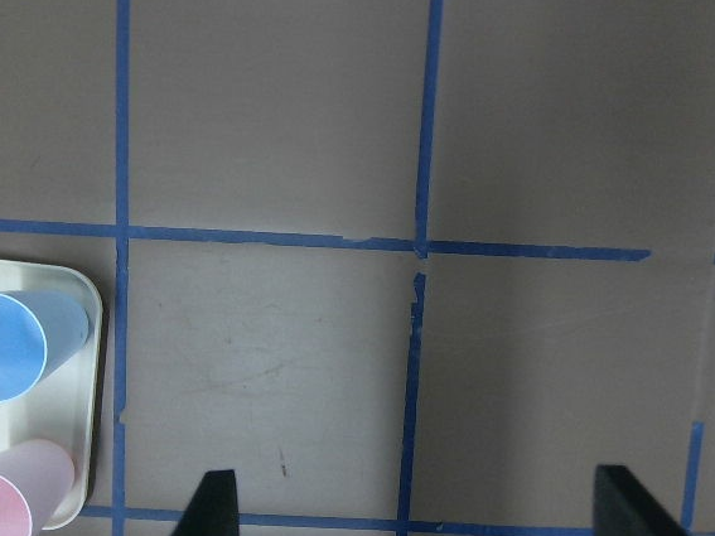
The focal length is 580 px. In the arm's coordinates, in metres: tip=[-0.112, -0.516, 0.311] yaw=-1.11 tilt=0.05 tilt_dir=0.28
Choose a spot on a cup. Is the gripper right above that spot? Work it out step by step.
Cup: pixel (19, 336)
Going straight down, the gripper lands at: (381, 317)
Offset right in the image: about -0.285 m
Offset up in the image: about -0.007 m
Image right, in the arm's axes = (cos(yaw), sin(yaw)) = (cos(-1.11), sin(-1.11)) = (0.445, -0.896)
Image up, in the arm's axes = (-sin(yaw), cos(yaw)) = (0.896, 0.445)
Move = offset right * image right + offset up * image up = -0.285 * (0.445, -0.896) + (-0.007) * (0.896, 0.445) = (-0.133, 0.252) m
Target = tip + move = (-0.112, -0.516) + (-0.133, 0.252) = (-0.245, -0.264) m
Distance to move = sqrt((-0.133)^2 + 0.252^2) = 0.285 m
Lined up (within 0.02 m)? 0.285 >= 0.02, so no
